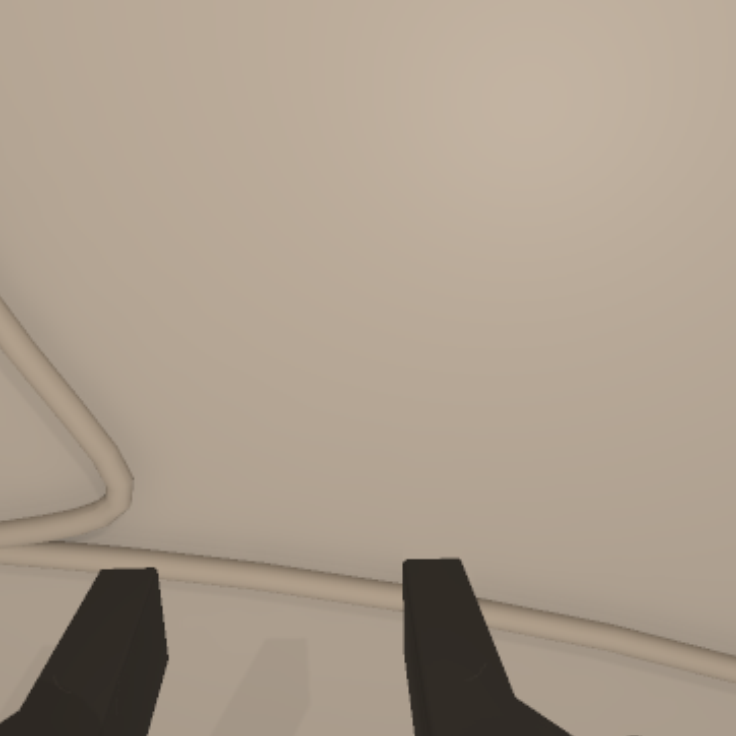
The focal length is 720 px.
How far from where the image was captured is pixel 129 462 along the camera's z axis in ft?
0.481

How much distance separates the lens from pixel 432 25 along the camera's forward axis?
0.380ft

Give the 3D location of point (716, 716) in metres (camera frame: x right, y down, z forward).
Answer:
(0.080, 0.079, 0.181)

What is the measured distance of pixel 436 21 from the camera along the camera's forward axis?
116 mm

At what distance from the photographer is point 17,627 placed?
162 mm

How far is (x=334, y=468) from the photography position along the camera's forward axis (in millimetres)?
150

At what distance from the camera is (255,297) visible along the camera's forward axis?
0.439 ft

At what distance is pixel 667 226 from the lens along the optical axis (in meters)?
0.132

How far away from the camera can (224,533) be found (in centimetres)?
15.5

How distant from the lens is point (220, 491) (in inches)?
5.92
